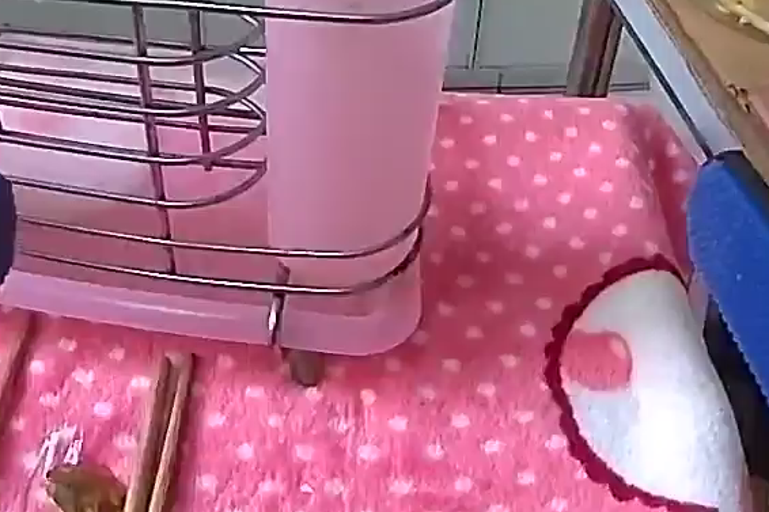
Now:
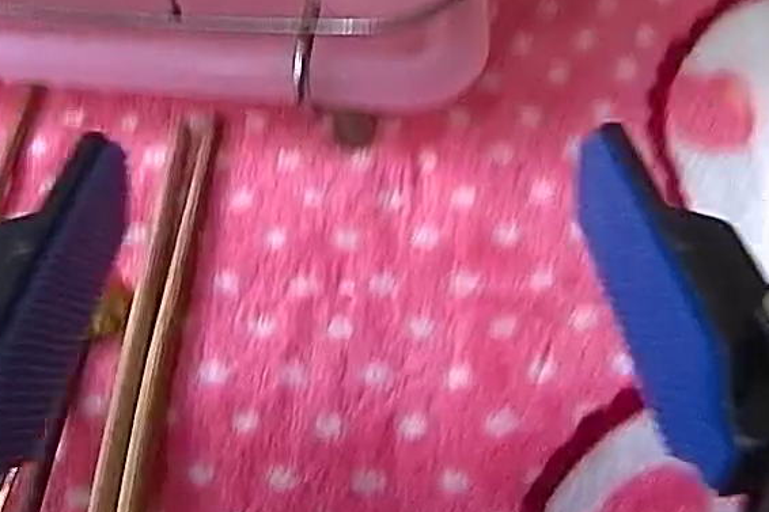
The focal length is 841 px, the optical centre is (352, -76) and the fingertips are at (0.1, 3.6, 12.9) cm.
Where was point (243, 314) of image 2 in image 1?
[220, 507]
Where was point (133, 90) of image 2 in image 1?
[121, 326]
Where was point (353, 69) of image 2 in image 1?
[313, 323]
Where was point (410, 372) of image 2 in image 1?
out of view
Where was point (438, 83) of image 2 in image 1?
[380, 337]
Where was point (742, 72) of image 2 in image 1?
[623, 331]
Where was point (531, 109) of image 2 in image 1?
[452, 358]
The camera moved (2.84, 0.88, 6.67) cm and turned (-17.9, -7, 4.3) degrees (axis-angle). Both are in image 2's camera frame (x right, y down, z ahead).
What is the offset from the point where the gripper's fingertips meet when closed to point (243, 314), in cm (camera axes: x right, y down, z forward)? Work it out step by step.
Same point in image 1: (220, 507)
Lens distortion: too large to triangulate
Depth by eye ≈ 20.9 cm
Right of the camera ≈ -3.0 cm
Down from the camera ≈ 10.6 cm
From the fingertips = (right, down, depth) − fingertips = (-3.0, 10.6, 20.9) − (0.1, 3.6, 12.9) = (-3.1, 7.0, 8.0) cm
If I closed now, would that point be between the fingertips? no
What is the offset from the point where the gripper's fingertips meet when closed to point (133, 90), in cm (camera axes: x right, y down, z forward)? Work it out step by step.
Same point in image 1: (121, 326)
Lens distortion: too large to triangulate
Depth by eye ≈ 24.3 cm
Right of the camera ≈ -6.6 cm
Down from the camera ≈ 5.0 cm
From the fingertips = (right, down, depth) − fingertips = (-6.6, 5.0, 24.3) − (0.1, 3.6, 12.9) = (-6.7, 1.4, 11.4) cm
If I closed now, would that point be between the fingertips? no
